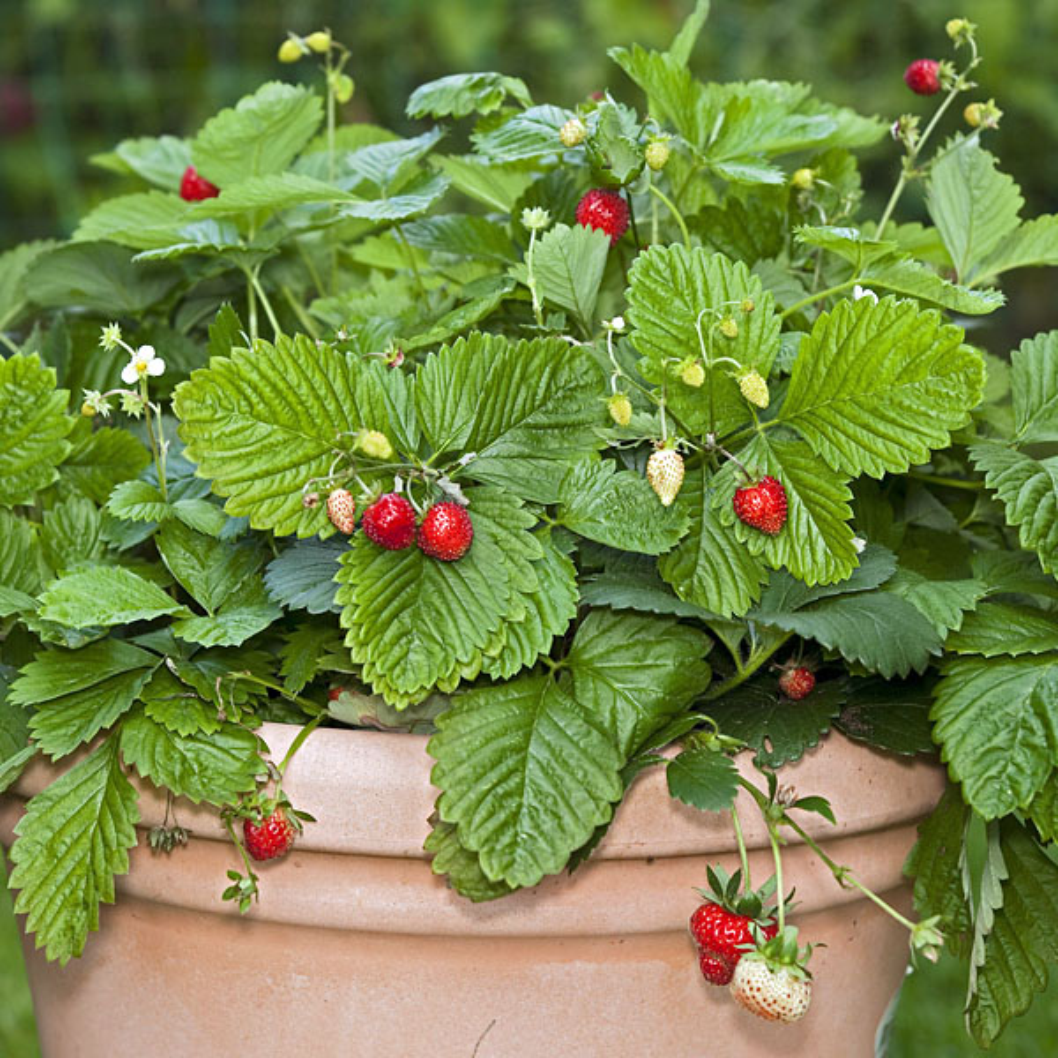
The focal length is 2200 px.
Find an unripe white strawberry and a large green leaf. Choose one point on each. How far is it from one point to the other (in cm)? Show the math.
Unripe white strawberry: at (771, 988), depth ≈ 48.1 cm
Large green leaf: at (74, 850), depth ≈ 52.3 cm
Gap in the image plane ≈ 16.3 cm
Depth gap = 52.3 − 48.1 = 4.2 cm
Straight-line distance = √(gap in the image plane² + depth gap²) = √(16.3² + 4.2²) = 16.8 cm
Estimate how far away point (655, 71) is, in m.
0.590
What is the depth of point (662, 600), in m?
0.516
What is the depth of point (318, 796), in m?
0.514
